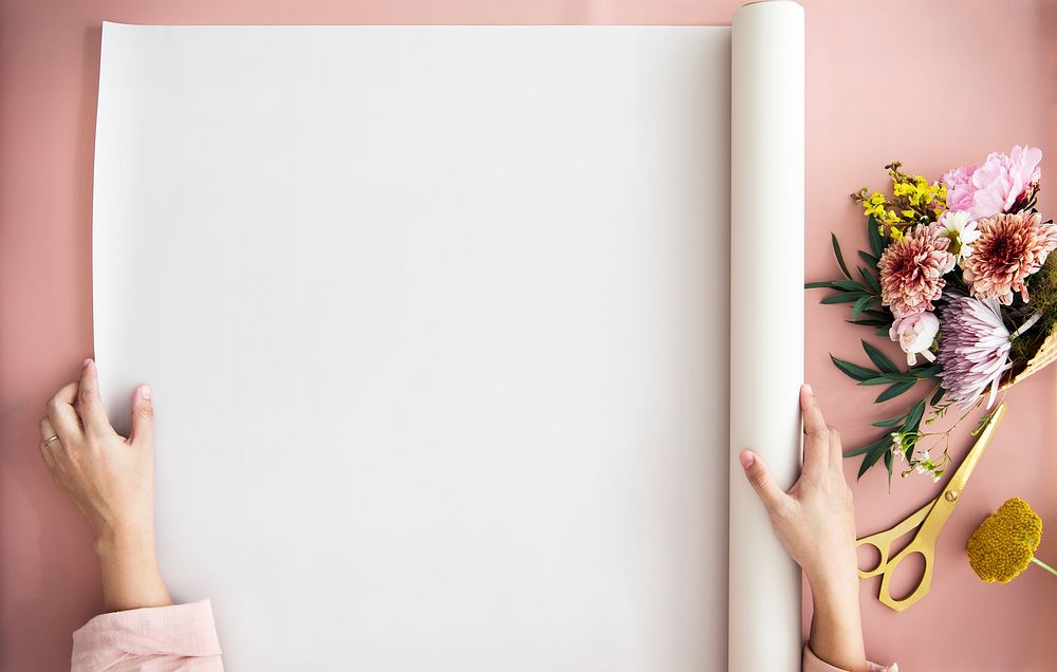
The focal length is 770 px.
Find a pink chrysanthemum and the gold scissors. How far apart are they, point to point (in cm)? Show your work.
Pink chrysanthemum: at (971, 348), depth ≈ 63.3 cm
Gold scissors: at (925, 526), depth ≈ 68.5 cm
Difference in the image plane ≈ 16.0 cm
Depth difference = 68.5 - 63.3 = 5.2 cm
Distance = √(difference in the image plane² + depth difference²) = √(16.0² + 5.2²) = 16.8 cm
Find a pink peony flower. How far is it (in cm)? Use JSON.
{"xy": [994, 182], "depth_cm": 63.7}
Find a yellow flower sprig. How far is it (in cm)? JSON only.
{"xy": [904, 202], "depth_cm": 67.0}
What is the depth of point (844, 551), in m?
0.63
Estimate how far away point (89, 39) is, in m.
0.69
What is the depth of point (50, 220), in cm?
69.0
